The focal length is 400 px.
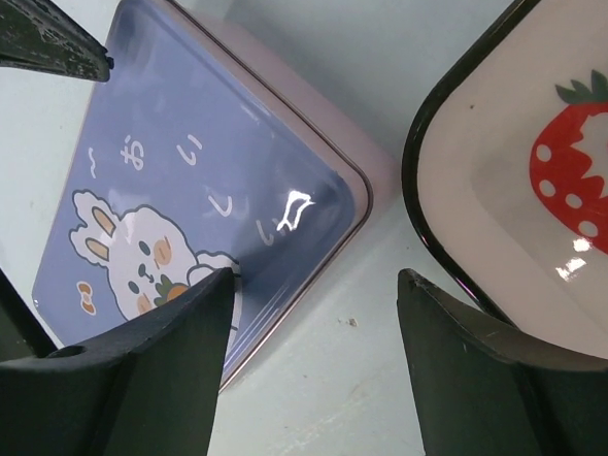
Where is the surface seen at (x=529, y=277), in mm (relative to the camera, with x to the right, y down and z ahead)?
(84, 18, 146)

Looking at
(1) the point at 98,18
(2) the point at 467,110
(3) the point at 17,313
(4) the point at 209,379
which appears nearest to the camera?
(4) the point at 209,379

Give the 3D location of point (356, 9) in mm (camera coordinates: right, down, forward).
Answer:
(21, -87, 159)

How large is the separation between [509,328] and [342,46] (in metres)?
0.13

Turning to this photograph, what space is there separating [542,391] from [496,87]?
114mm

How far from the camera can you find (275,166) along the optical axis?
13.4 cm

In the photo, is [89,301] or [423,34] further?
[89,301]

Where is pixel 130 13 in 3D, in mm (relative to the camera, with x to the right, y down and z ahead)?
(-64, -79, 151)

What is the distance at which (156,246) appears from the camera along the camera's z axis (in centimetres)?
17.1

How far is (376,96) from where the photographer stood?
163 millimetres

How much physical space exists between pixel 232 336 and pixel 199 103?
0.09m

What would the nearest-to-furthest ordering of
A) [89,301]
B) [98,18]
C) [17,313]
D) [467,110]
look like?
1. [467,110]
2. [89,301]
3. [98,18]
4. [17,313]

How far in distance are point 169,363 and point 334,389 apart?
0.14 m

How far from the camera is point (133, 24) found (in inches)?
5.97

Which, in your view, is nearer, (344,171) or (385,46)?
(344,171)

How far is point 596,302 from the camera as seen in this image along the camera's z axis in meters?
0.14

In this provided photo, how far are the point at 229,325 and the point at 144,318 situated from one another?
0.05 meters

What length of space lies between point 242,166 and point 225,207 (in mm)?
17

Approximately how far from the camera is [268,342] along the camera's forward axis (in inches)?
8.74

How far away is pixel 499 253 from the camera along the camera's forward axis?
0.489 feet

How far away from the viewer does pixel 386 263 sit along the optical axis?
0.18m

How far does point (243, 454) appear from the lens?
0.26 meters
